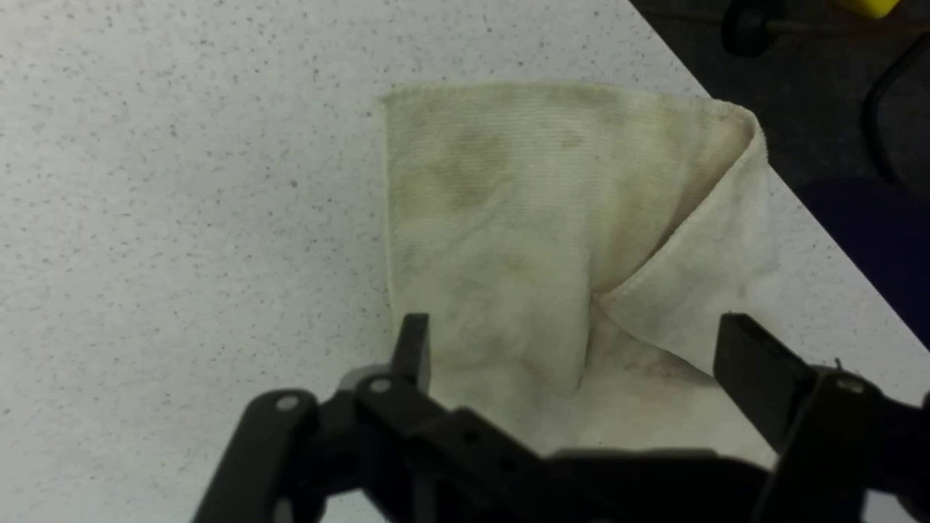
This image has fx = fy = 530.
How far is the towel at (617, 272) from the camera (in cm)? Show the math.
Real size ≈ 19.5 cm
Opposite edges: (389, 268), (774, 276)
Apparent size = √((774 - 389)² + (276 - 268)²) = 385 px
Depth = focal length · real size / apparent size = 530 · 19.5 / 385 = 26.8 cm
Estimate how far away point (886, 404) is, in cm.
11.3
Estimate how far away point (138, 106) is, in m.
0.207
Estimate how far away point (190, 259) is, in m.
0.239
